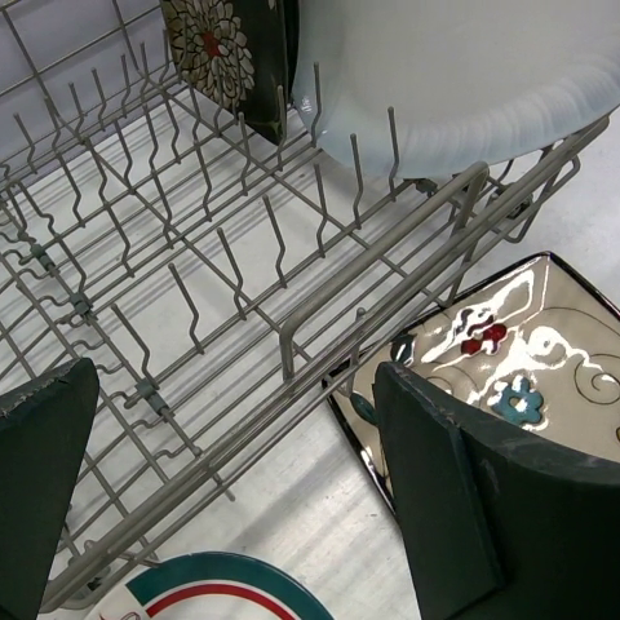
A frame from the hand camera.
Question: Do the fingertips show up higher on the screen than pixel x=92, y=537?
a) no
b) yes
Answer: b) yes

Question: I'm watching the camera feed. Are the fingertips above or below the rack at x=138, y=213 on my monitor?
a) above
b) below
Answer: b) below

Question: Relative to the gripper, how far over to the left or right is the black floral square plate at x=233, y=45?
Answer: 1.4 centimeters to the left

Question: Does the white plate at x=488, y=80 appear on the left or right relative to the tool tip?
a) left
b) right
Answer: b) right

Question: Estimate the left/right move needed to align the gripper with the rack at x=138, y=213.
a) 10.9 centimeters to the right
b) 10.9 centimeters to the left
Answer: b) 10.9 centimeters to the left

